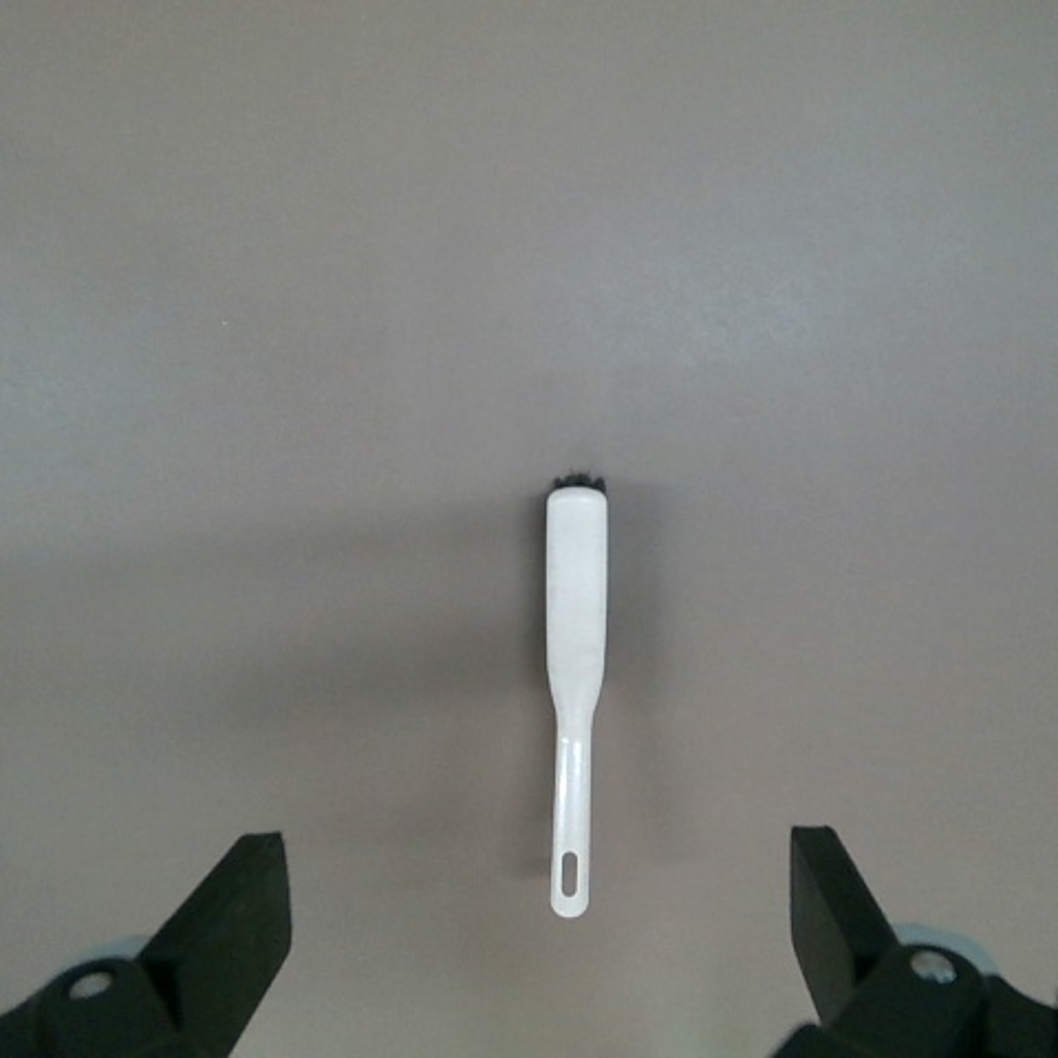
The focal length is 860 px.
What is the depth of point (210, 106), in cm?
54.1
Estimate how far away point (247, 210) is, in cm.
55.2
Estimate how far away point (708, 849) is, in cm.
63.0
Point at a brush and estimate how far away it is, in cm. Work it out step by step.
Position in the image: (574, 598)
Edges: (576, 486), (576, 915)
Apparent size = 915 − 486 = 429 px
Physical size ≈ 28.5 cm
Depth = focal length × physical size / apparent size = 860 × 28.5 / 429 = 57.1 cm
